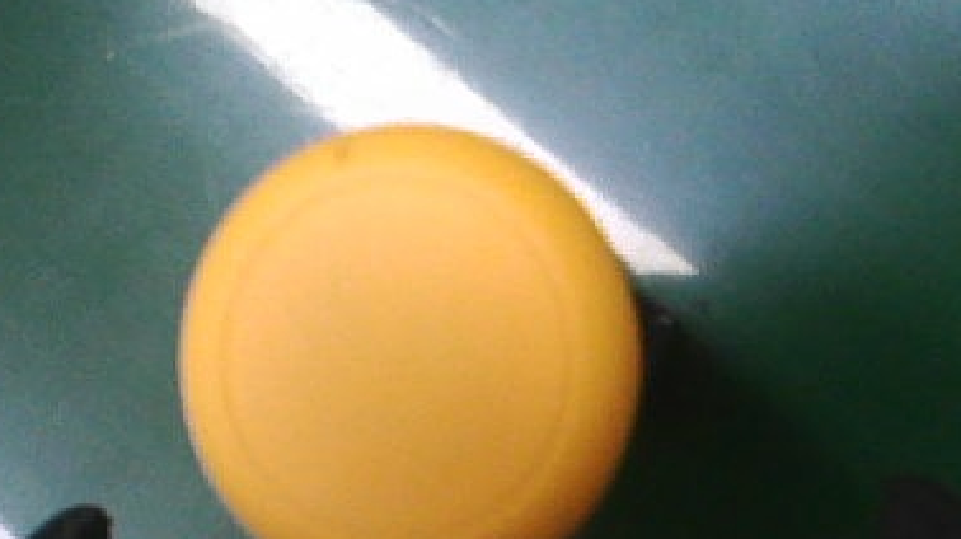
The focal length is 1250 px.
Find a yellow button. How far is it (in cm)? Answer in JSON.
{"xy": [410, 357], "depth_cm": 9.9}
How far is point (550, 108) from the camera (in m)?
0.176
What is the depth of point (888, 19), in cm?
17.0
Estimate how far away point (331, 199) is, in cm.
10.1
